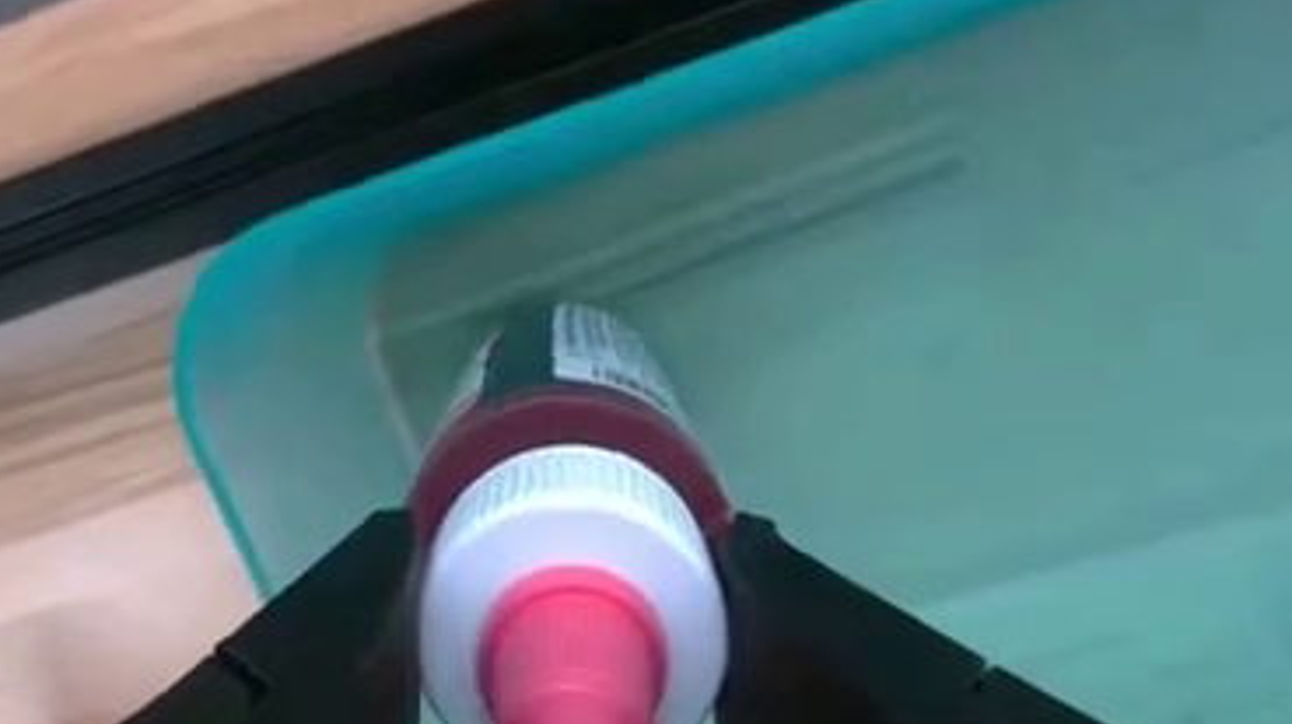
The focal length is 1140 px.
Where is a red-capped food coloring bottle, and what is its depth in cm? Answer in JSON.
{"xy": [565, 505], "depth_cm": 9.1}
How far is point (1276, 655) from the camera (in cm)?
18.7
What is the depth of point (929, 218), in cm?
17.7
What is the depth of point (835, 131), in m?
0.17
